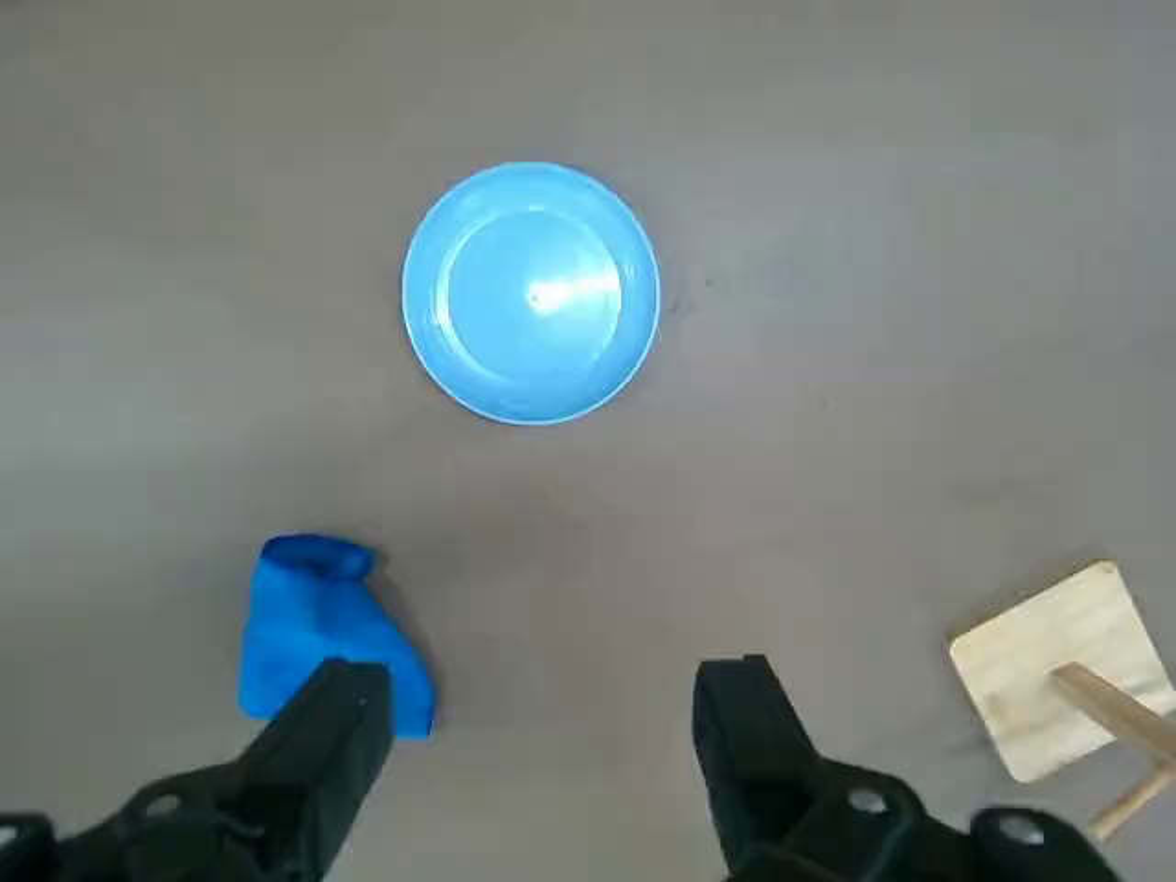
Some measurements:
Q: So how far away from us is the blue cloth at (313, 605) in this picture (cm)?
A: about 56.2 centimetres
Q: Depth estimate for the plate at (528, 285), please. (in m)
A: about 0.564 metres
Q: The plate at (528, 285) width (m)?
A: about 0.198 metres
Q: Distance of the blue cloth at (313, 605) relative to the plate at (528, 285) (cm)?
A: about 30.6 centimetres
